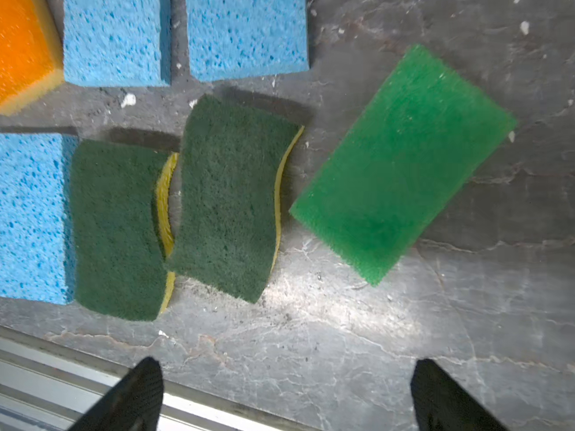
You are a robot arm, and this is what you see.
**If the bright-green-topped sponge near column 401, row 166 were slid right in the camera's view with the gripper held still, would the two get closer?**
no

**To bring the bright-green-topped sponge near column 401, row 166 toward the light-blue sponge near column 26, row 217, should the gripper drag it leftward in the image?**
yes

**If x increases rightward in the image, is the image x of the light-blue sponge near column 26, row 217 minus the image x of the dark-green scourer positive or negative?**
negative

